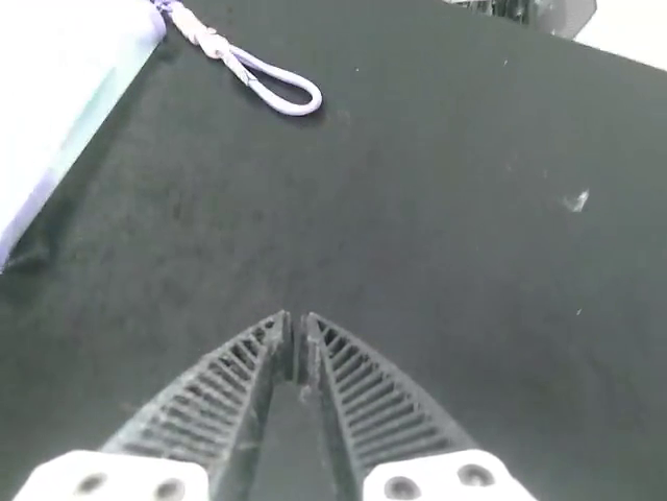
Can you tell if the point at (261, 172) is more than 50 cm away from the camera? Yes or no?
No.

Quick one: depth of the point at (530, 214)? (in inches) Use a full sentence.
The point at (530, 214) is at a depth of 13.0 in.

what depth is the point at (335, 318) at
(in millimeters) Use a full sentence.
The camera sees the point at (335, 318) at a depth of 283 mm.

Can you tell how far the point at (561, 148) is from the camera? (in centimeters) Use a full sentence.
The distance between the lens and the point at (561, 148) is 35.8 cm.

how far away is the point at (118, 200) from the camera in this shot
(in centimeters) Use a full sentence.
From the lens, the point at (118, 200) is about 29.3 cm away.

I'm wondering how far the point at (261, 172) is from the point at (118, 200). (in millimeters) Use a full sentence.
Measured in 3D, the distance from the point at (118, 200) to the point at (261, 172) is 90 mm.

